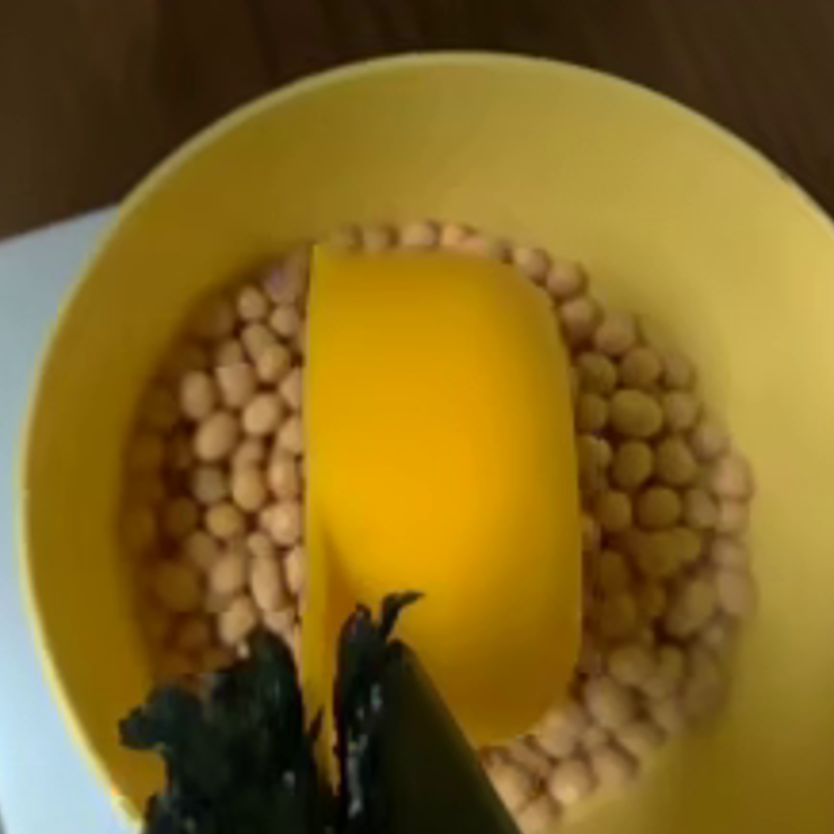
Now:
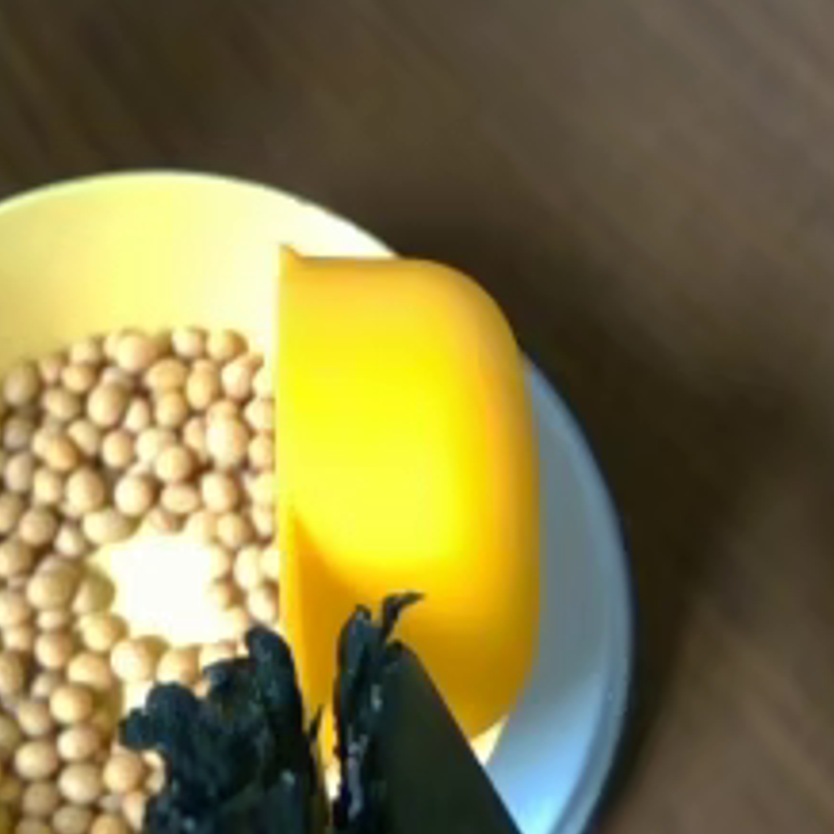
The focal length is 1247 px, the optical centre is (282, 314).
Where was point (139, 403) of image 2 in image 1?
hidden
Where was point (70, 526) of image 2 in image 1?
hidden
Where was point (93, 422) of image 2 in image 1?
hidden
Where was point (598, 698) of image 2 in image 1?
out of view
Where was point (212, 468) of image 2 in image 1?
hidden
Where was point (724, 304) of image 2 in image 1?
out of view
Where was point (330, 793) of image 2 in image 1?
on the gripper
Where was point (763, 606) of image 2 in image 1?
out of view
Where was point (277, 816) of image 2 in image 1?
on the gripper
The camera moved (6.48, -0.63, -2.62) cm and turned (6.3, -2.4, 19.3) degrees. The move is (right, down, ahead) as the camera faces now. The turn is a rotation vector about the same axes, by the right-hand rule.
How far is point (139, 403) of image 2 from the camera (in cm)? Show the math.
In image 1: hidden, so can't triangulate
Estimated depth ≈ 22.4 cm
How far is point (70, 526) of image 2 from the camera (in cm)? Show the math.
In image 1: hidden, so can't triangulate
Estimated depth ≈ 21.8 cm
